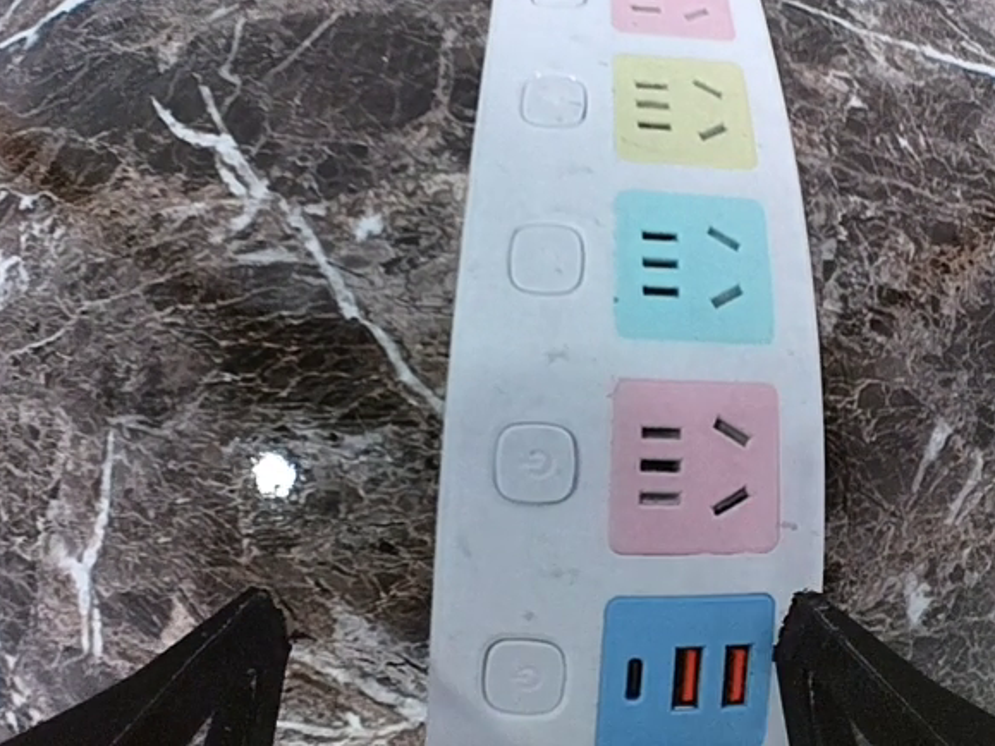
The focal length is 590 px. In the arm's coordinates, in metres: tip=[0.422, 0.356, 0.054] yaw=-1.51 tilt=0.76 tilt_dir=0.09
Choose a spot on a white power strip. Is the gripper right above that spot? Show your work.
White power strip: pixel (629, 513)
Where the gripper would land: (535, 626)
Error right in the image ≈ 0.018 m
Error up in the image ≈ 0.021 m
Image right, in the arm's axes = (cos(yaw), sin(yaw)) = (cos(-1.51), sin(-1.51)) = (0.061, -0.998)
Image up, in the arm's axes = (-sin(yaw), cos(yaw)) = (0.998, 0.061)
Move = error right × image right + error up × image up = 0.018 × (0.061, -0.998) + 0.021 × (0.998, 0.061) = (0.022, -0.017) m
New position = tip + move = (0.422, 0.356) + (0.022, -0.017) = (0.444, 0.339) m
Length of the move = √(0.022² + (-0.017)²) = 0.028 m
Lined up (within 0.02 m)? 0.028 ≥ 0.02, so no
